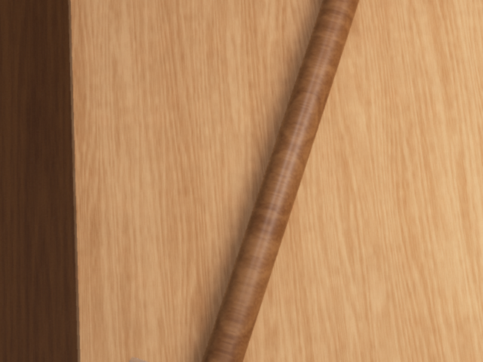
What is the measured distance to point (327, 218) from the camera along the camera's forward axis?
2.640 ft

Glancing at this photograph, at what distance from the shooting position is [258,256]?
76.9 cm

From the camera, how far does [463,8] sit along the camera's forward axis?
0.86 metres

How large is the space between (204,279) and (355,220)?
0.359 ft

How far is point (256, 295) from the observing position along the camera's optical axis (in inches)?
30.02

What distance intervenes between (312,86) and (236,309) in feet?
0.54

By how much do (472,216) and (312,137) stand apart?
0.12 metres

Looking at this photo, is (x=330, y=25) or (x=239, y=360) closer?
(x=239, y=360)

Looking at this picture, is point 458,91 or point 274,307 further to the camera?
point 458,91

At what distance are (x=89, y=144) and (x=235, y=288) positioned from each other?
0.15 meters

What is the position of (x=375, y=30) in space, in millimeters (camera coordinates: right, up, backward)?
(97, 109, -855)

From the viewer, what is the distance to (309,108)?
80.6cm

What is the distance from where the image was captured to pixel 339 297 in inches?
30.90

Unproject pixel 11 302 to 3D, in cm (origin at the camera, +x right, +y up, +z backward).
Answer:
(-28.2, -14.9, -145.4)

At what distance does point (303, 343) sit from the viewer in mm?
774

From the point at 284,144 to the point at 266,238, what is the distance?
6.8 centimetres

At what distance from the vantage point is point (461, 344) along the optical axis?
773mm

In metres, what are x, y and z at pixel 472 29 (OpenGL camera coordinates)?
(0.167, 0.109, -0.855)

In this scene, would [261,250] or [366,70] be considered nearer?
[261,250]

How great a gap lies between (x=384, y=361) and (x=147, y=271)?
16.7 centimetres

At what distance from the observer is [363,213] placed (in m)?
0.81
